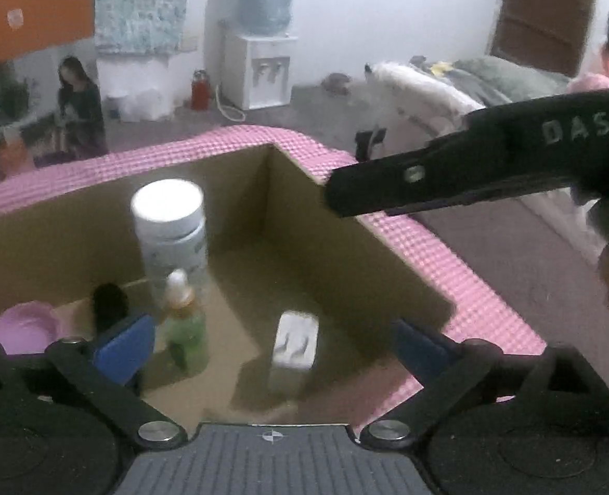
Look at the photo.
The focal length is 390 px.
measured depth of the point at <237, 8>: 1.44 metres
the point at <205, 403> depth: 0.25 metres
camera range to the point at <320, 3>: 1.65 metres
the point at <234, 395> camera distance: 0.26 metres
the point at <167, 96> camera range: 1.57 metres
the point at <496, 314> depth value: 0.35 metres
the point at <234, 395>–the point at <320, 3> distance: 1.91 metres
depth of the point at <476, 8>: 2.14 metres
